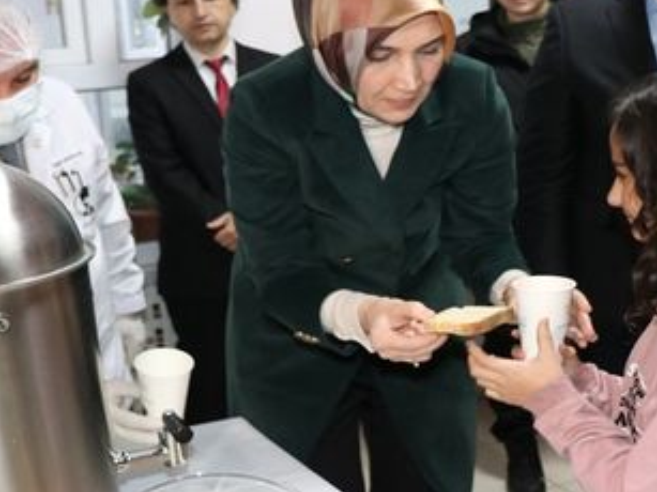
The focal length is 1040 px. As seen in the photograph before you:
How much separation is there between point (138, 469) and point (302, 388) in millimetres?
447

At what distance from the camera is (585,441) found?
1270 mm

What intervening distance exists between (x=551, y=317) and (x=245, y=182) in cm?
60

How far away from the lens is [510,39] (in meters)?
3.44

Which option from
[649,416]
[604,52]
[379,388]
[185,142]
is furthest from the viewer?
[185,142]

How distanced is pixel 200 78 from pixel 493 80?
158cm

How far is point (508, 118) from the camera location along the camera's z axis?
175 cm

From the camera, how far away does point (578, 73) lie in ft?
7.14

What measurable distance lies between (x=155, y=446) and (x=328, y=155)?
0.56m

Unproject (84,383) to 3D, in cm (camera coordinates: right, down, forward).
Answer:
(-23, 13, 101)

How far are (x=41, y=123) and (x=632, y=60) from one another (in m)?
1.21

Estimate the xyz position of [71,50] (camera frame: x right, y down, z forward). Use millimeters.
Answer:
(-832, -635, 3443)

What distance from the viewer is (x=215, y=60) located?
3.19m

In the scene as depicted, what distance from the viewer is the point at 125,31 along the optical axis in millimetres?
3527

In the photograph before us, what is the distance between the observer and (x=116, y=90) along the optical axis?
11.6 ft

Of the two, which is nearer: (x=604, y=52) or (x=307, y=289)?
(x=307, y=289)

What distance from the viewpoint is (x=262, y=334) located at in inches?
70.8

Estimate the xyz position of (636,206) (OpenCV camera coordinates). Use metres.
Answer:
(0.41, -0.05, 1.36)

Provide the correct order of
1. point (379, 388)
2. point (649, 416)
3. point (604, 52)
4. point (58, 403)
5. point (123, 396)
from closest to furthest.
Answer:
point (58, 403)
point (649, 416)
point (123, 396)
point (379, 388)
point (604, 52)

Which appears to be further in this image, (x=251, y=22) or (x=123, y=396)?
(x=251, y=22)

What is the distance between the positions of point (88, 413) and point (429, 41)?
810 millimetres

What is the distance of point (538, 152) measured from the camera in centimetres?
226

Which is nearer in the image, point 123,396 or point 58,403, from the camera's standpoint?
point 58,403
